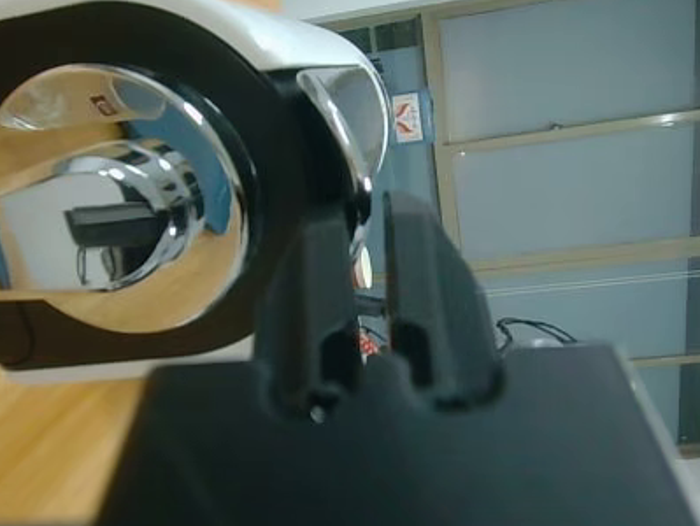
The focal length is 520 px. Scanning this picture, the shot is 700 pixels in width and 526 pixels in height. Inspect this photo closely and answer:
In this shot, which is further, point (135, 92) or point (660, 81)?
point (660, 81)

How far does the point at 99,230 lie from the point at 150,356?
0.05m

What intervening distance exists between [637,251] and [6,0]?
106.38 inches

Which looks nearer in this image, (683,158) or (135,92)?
(135,92)

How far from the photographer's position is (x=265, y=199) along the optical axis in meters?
0.13

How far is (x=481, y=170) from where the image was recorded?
2412 millimetres

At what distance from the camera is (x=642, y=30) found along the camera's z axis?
6.884 ft

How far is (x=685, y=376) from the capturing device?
257.5cm

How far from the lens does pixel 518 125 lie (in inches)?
91.05

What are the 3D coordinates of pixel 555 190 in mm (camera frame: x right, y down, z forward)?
(952, -338, 2381)

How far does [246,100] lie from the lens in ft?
0.39

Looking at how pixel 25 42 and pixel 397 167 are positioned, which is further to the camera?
pixel 397 167

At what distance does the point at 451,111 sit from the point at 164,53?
2369 mm

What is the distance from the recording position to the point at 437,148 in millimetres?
2413

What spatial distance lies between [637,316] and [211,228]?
281.0cm

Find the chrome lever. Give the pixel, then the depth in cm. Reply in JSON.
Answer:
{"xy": [81, 202], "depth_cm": 10.7}

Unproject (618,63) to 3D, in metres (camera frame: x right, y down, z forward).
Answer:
(1.139, -0.845, 2.157)

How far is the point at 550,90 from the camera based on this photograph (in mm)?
2241
